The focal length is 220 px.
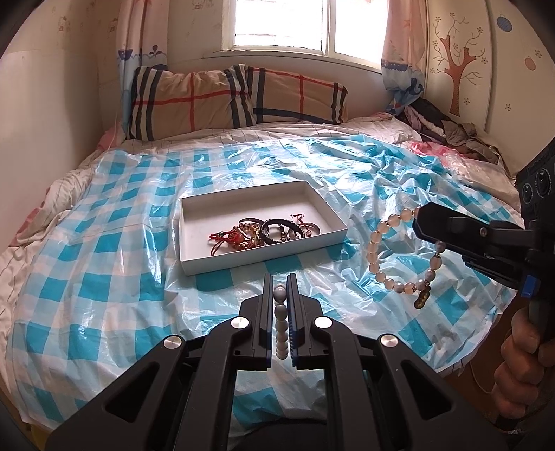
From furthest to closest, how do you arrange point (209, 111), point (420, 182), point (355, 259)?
1. point (209, 111)
2. point (420, 182)
3. point (355, 259)

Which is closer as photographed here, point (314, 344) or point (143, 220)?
point (314, 344)

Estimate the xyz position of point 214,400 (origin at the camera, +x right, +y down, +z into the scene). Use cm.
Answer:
(-1.7, 4.7, 4.2)

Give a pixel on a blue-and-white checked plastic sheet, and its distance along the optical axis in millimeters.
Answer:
(102, 271), 279 millimeters

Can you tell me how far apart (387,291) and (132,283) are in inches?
15.59

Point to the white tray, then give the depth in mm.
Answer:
(193,269), 311 mm

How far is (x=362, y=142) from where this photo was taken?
821mm

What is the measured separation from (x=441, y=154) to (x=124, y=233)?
1.362 meters

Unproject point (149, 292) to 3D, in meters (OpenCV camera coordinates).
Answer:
(-0.198, 0.104, 0.282)

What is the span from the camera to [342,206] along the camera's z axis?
44.9 centimetres

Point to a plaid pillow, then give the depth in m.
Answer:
(235,98), 0.911 m

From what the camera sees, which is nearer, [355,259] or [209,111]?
[355,259]

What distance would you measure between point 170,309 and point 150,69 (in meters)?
1.109

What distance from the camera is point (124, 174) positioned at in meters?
0.601

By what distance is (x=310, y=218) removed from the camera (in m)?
0.450

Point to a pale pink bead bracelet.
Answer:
(389,256)

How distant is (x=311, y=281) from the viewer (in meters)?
0.320

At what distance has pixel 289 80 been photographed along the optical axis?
97.4 centimetres

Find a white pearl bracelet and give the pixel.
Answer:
(280, 326)

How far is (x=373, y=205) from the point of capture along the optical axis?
0.447m

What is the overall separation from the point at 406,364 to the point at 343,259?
1.063ft

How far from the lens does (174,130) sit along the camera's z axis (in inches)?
34.29
